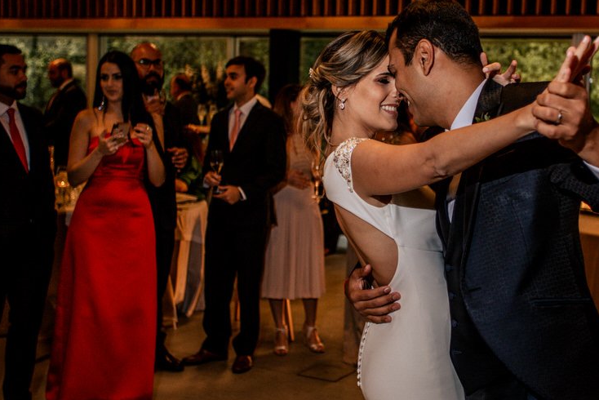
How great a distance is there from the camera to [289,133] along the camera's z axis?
5.29 metres

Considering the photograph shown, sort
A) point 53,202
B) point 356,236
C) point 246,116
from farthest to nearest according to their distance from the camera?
point 246,116
point 53,202
point 356,236

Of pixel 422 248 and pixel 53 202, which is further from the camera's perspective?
pixel 53 202

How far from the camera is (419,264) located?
6.53ft

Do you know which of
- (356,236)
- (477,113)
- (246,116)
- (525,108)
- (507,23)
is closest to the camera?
(525,108)

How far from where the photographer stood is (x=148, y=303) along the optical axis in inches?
161

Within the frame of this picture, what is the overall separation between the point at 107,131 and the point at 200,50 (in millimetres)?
5004

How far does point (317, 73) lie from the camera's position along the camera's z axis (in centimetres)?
230

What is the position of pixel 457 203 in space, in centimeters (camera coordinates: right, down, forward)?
(33, 1, 172)

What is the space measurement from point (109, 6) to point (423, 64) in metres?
7.46

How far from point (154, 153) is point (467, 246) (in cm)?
282

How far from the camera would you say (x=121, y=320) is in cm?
398

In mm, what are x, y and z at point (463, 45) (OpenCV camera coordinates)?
(352, -333, 1798)

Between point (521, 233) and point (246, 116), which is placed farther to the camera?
point (246, 116)

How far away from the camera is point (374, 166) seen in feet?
5.93

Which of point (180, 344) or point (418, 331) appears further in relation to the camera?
point (180, 344)

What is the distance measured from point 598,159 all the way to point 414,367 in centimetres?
69

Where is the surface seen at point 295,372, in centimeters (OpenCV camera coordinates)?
(-2, 98, 473)

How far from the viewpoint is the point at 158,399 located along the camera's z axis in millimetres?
4237

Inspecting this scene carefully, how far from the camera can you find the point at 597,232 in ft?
16.8

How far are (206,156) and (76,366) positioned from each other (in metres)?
1.61

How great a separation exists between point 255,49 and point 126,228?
4.72m

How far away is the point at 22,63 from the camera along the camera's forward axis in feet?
12.6
